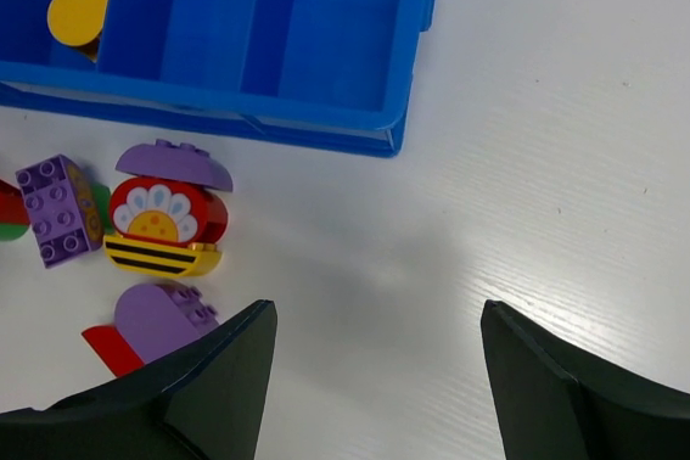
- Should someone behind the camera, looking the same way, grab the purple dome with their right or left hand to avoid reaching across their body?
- left
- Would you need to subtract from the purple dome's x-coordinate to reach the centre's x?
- no
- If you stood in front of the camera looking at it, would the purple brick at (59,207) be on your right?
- yes
